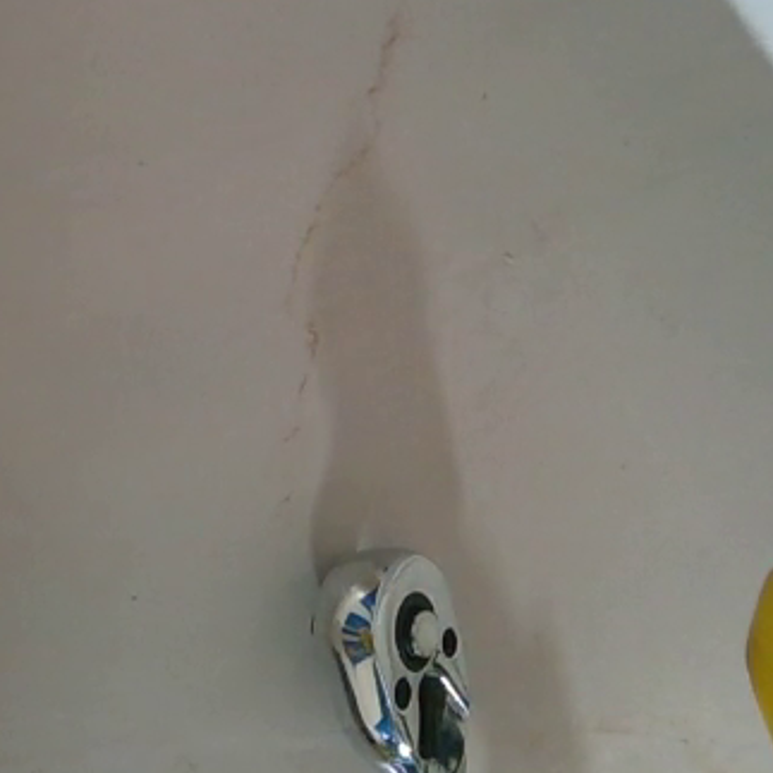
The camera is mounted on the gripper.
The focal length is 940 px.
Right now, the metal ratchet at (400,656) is 78 mm from the gripper tips.
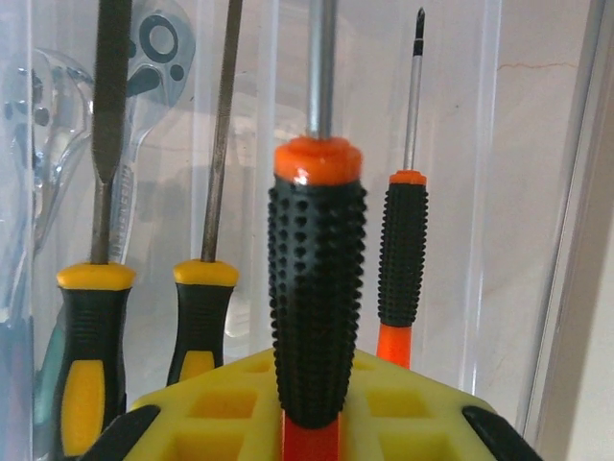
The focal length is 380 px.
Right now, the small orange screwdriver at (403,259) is 41 mm from the gripper tips.
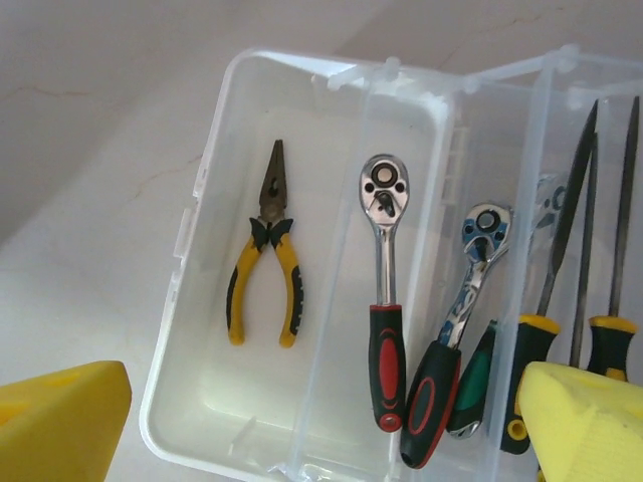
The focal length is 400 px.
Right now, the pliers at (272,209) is 224 mm from the gripper tips.
